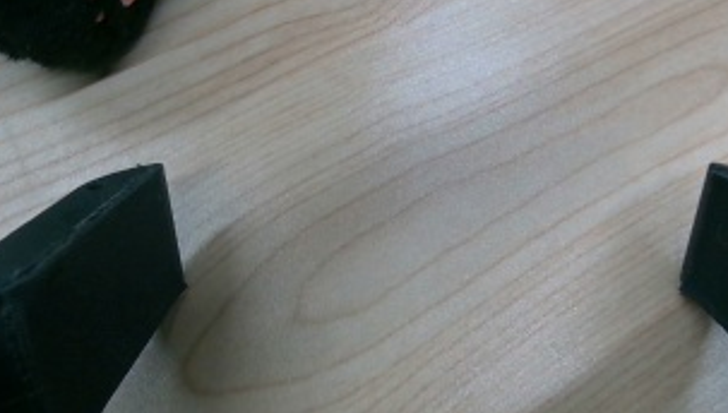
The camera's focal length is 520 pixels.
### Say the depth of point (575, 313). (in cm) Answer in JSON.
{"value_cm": 9.1}

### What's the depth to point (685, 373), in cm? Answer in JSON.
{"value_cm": 8.7}

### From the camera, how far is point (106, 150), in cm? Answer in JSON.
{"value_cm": 10.7}

